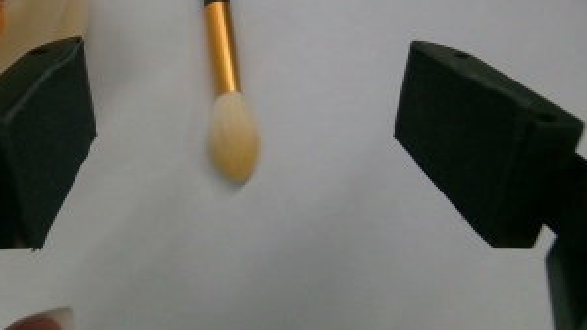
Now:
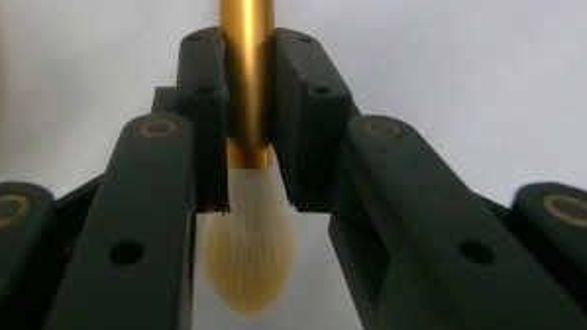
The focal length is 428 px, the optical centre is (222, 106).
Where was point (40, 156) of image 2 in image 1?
[100, 98]
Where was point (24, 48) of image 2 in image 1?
[105, 35]
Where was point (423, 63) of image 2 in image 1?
[343, 77]
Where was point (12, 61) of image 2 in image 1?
[97, 41]
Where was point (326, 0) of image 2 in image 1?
[286, 35]
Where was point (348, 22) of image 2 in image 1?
[298, 48]
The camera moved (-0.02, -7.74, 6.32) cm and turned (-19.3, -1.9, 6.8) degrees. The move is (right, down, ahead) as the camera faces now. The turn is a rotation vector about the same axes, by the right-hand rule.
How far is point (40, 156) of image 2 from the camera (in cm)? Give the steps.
In image 1: (100, 98)
Lens distortion: small
Corrected for the turn = (100, 98) rotated by (19.3, 1.9, -6.8) degrees = (100, -37)
Disparity in y = -37 − 156 = -193 px
Pixels from centre = -37 − 106 = -143 px
Depth = (focal length × move down − pixels from centre × move ahead) / disparity = (428 × (-7.74) − (-143) × 6.32) / (-193) = (-3312.72 − (-903.76)) / (-193) = -2408.96 / (-193) = 12.5 cm
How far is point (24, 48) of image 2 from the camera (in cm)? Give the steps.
In image 1: (105, 35)
Lens distortion: small
Corrected for the turn = (105, 35) rotated by (19.3, 1.9, -6.8) degrees = (90, -110)
Disparity in y = -110 − 48 = -158 px
Pixels from centre = -110 − 106 = -216 px
Depth = (focal length × move down − pixels from centre × move ahead) / disparity = (428 × (-7.74) − (-216) × 6.32) / (-158) = (-3312.72 − (-1365.12)) / (-158) = -1947.6 / (-158) = 12.3 cm
